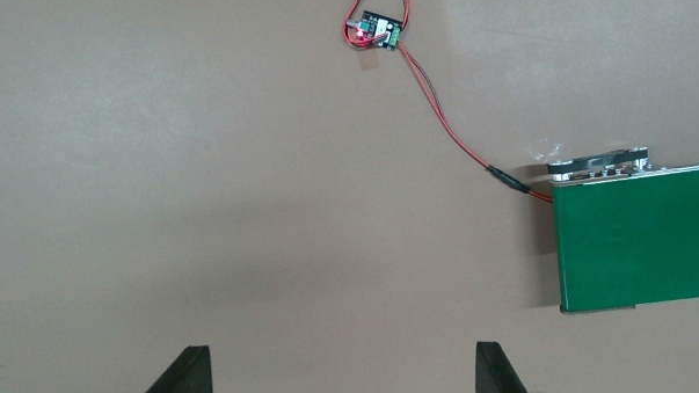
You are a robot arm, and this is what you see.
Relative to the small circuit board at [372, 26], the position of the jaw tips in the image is lower.
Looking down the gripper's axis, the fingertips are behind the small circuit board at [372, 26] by 39 centimeters.
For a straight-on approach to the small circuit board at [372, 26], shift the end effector 1 centimeter right and 22 centimeters up.
